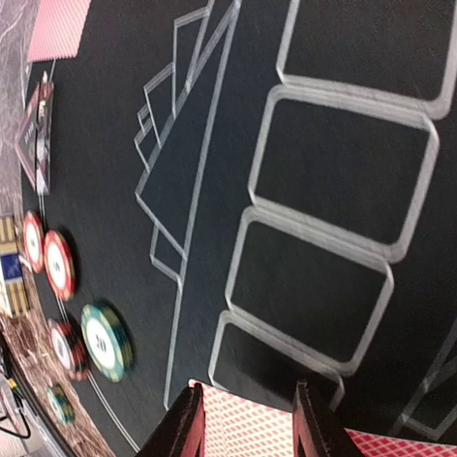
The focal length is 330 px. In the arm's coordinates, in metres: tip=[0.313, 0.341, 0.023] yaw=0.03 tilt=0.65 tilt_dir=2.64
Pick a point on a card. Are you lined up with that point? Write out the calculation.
Card: at (383, 447)
Spot straight below the gripper: (267, 386)
Gap right in the image ≈ 0.042 m
Gap up in the image ≈ -0.011 m
Image right, in the arm's axes = (cos(yaw), sin(yaw)) = (cos(0.03), sin(0.03)) = (1.000, 0.030)
Image up, in the arm's axes = (-sin(yaw), cos(yaw)) = (-0.030, 1.000)
Move = gap right × image right + gap up × image up = 0.042 × (1.000, 0.030) + (-0.011) × (-0.030, 1.000) = (0.042, -0.010) m
Goal = tip + move = (0.313, 0.341) + (0.042, -0.010) = (0.355, 0.331) m
Distance to move = √(0.042² + (-0.010)²) = 0.043 m
Lined up (within 0.02 m)? 0.043 ≥ 0.02, so no
